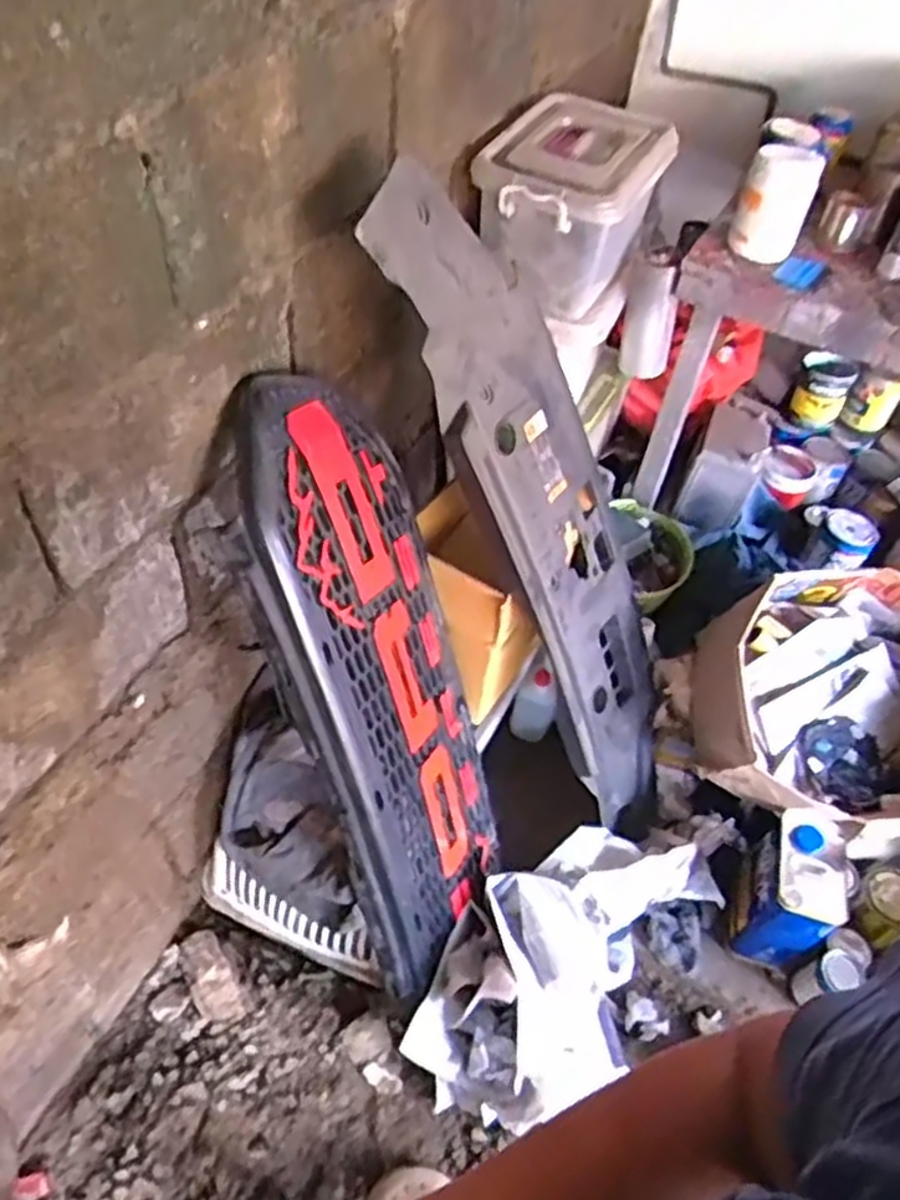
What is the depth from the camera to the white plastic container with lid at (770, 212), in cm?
130.9
